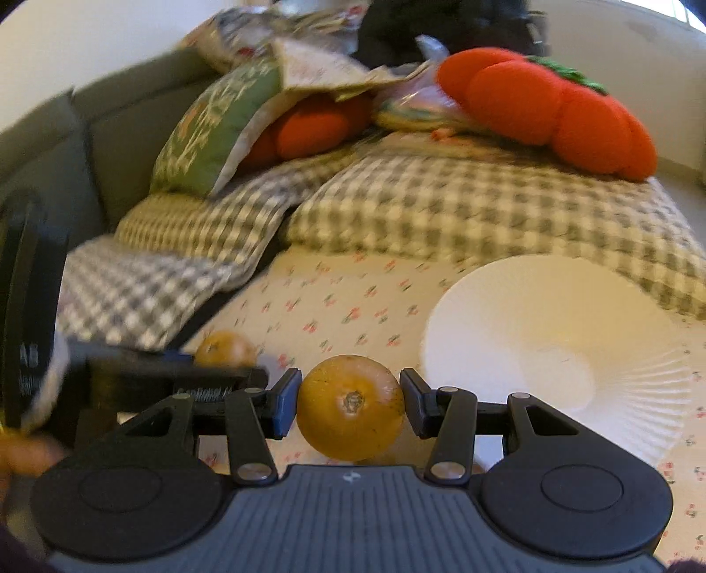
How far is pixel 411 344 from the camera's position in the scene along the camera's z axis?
0.940 ft

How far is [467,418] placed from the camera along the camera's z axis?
0.259ft

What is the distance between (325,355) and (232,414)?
0.223 meters

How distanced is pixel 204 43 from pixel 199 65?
72mm

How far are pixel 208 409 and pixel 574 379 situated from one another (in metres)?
0.254

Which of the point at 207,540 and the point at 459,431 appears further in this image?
the point at 459,431

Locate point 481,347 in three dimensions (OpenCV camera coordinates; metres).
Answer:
(0.103, 0.037, 0.241)

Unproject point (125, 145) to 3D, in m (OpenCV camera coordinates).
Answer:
(-0.573, -0.394, 0.620)

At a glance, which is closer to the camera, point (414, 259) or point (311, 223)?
point (414, 259)

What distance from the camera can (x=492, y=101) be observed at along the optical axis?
0.324 metres

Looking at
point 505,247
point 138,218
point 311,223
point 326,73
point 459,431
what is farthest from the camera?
point 138,218

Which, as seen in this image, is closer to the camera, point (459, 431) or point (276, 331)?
point (459, 431)

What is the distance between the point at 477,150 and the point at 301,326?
0.342 meters

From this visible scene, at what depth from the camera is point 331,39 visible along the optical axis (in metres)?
0.772

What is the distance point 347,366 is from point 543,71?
0.438 m

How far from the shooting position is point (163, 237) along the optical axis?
0.529m

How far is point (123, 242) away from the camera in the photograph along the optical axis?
1.990 feet

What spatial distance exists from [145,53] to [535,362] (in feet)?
4.584

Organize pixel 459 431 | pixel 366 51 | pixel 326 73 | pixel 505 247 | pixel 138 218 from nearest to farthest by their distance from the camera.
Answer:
pixel 459 431, pixel 505 247, pixel 326 73, pixel 138 218, pixel 366 51

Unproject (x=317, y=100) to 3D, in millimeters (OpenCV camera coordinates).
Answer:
(-57, -357, 506)

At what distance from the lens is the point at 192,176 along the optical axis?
456 mm

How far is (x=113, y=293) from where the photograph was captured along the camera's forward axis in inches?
14.26

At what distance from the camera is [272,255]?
0.437 m
